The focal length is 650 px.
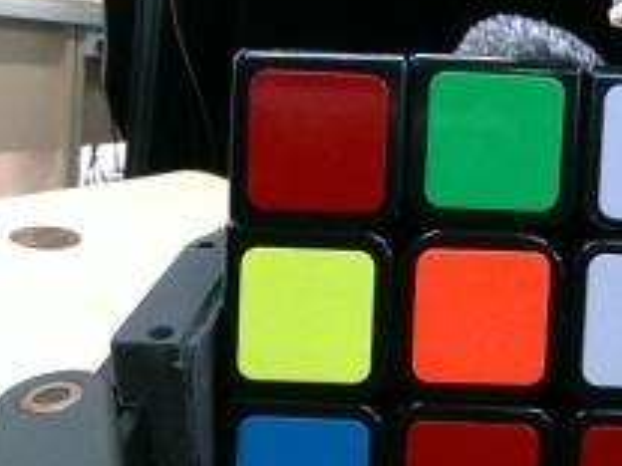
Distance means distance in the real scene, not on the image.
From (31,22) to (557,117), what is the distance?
1.977 meters

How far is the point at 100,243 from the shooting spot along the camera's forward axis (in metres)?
0.507

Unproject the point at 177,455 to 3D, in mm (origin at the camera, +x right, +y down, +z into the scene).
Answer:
(-15, 26, 76)

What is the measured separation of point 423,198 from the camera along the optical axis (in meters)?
0.078

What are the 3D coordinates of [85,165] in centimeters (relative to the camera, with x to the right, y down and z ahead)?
(-68.5, -20.4, 209.1)

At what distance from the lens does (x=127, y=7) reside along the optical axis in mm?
1634

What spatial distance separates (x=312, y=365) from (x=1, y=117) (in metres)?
1.956

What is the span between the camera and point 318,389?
8.1 cm

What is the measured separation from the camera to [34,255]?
471 millimetres

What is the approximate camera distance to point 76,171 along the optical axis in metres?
2.048

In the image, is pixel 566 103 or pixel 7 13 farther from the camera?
pixel 7 13

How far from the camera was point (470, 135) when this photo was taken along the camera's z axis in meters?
0.077

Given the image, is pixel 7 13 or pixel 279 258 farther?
pixel 7 13

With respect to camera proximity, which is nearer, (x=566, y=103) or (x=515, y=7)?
(x=566, y=103)

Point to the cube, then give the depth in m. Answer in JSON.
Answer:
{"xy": [482, 306], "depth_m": 0.077}

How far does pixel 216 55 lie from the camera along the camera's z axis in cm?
161.1

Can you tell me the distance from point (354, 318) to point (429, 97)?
0.093ft

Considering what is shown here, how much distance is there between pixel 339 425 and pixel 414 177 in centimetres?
3.2
